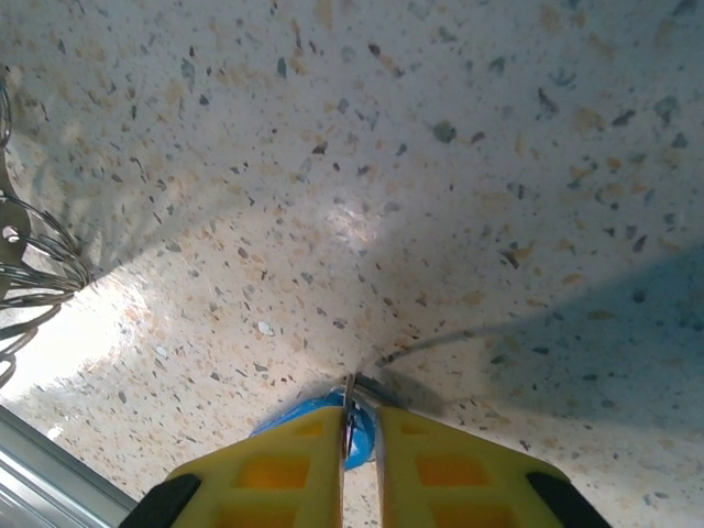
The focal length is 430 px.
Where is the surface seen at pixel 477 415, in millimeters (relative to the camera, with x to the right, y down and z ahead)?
(27, 32, 93)

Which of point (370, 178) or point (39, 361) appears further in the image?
point (39, 361)

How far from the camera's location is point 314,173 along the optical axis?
82 millimetres

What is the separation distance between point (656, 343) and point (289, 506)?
2.54 inches

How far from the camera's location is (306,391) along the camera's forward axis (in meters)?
0.110

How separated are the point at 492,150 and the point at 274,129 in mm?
40

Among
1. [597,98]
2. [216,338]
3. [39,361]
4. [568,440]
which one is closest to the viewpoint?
[597,98]

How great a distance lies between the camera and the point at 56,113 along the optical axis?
0.101 m

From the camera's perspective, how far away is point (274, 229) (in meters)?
0.092

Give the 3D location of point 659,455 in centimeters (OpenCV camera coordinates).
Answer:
(5.8, 3.6, 8.1)

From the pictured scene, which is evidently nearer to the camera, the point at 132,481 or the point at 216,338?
the point at 216,338

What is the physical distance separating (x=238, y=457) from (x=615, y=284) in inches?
2.68

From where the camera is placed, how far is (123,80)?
0.090 metres

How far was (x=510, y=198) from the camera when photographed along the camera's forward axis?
7.1cm

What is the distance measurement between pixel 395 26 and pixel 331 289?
5.1 cm

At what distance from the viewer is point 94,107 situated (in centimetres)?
9.6

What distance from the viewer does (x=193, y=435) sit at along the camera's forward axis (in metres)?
0.139

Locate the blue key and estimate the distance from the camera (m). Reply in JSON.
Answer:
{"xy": [361, 438], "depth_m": 0.102}
